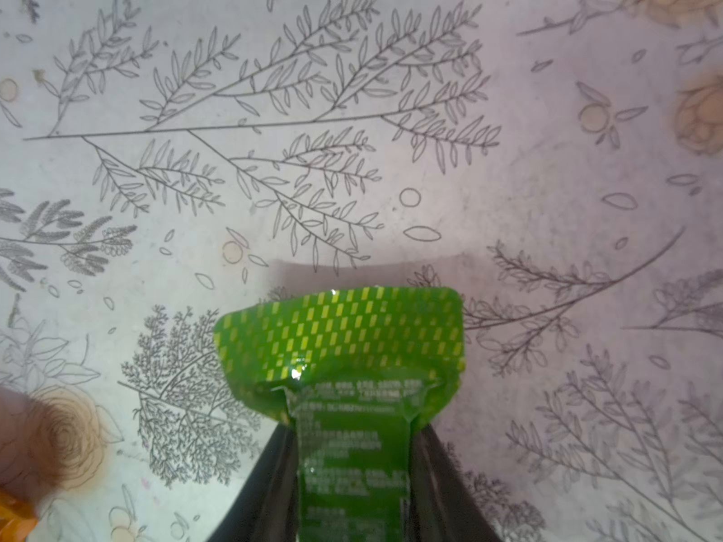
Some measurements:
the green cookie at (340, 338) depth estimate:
0.08 m
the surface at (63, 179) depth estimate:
0.11 m
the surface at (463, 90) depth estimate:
0.09 m
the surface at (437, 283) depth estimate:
0.10 m
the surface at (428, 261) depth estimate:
0.10 m
